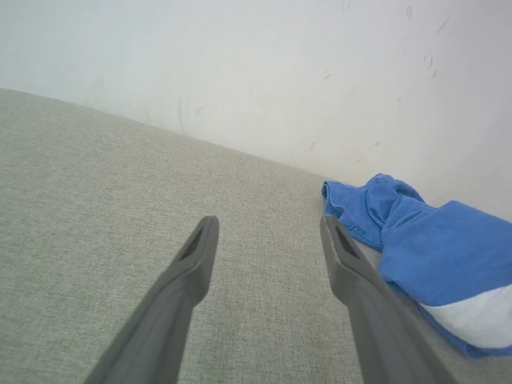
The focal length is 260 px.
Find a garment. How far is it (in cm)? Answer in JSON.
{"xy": [462, 260], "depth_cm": 18.7}
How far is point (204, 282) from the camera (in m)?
0.084
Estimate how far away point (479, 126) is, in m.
0.514
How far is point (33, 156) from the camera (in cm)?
22.6
